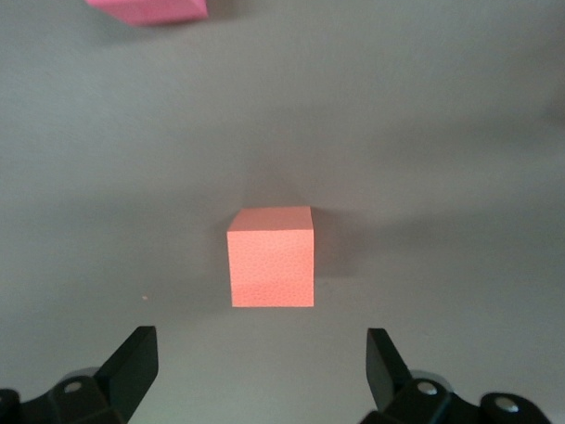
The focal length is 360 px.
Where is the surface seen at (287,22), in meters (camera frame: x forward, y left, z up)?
(0.262, -0.003, 0.139)

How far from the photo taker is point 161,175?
0.299 metres

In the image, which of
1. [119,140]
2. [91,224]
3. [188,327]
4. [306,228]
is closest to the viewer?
[306,228]

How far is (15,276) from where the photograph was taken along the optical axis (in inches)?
13.11

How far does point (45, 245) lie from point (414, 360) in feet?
1.170

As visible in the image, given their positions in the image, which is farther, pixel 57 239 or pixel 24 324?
pixel 24 324

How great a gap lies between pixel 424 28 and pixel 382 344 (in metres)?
0.232

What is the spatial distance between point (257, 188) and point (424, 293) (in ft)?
0.574

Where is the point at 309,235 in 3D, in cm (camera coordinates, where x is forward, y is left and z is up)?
(24.0, -1.8, -1.5)

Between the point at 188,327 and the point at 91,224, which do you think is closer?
the point at 91,224

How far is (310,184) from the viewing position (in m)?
0.296

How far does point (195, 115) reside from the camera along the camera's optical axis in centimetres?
28.4

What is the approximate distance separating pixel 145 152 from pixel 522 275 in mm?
339

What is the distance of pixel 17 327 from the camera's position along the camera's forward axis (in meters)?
0.349

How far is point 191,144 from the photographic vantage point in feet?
0.954

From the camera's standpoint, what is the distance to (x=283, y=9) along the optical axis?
0.260 metres

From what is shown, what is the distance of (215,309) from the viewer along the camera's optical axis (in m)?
0.333

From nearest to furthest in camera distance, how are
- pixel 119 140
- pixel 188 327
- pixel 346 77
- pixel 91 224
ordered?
pixel 346 77 < pixel 119 140 < pixel 91 224 < pixel 188 327

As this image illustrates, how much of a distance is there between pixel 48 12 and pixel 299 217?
242 millimetres

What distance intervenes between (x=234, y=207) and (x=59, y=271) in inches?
6.93

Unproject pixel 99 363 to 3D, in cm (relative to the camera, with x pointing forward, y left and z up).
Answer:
(35.6, 18.2, -15.1)

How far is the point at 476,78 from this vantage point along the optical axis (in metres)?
0.267
